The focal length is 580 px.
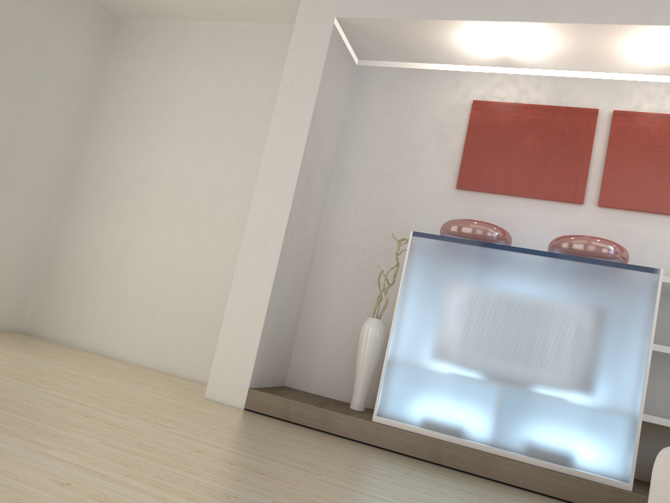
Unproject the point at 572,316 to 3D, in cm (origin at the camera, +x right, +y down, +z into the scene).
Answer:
(157, 43, 383)

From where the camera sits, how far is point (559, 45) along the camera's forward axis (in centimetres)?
450

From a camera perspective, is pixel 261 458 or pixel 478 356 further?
pixel 478 356

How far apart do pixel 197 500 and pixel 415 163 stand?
3581 millimetres

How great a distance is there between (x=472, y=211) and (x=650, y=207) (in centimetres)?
132

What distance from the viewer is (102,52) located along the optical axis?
6.47 metres

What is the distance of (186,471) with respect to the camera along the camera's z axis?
2.52 m

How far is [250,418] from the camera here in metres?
4.10

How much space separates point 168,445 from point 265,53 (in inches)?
164

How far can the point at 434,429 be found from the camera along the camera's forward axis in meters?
3.96

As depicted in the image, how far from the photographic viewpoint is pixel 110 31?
21.3 feet

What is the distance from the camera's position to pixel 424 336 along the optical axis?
4.10m

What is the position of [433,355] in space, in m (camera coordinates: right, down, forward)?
(0.69, 0.73, 4.06)

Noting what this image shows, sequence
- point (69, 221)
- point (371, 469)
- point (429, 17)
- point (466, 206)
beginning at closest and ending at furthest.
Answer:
point (371, 469), point (429, 17), point (466, 206), point (69, 221)

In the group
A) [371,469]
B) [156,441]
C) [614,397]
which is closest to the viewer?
[156,441]

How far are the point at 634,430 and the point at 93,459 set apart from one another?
10.2 feet

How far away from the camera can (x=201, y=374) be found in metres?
5.35

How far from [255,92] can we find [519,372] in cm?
366

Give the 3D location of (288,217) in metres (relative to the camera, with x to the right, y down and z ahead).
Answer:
(-0.37, -0.27, 4.58)

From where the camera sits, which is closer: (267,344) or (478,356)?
(478,356)

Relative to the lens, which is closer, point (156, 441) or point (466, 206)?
point (156, 441)

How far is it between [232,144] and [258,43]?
1.08m

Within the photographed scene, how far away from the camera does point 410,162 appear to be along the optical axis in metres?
5.10
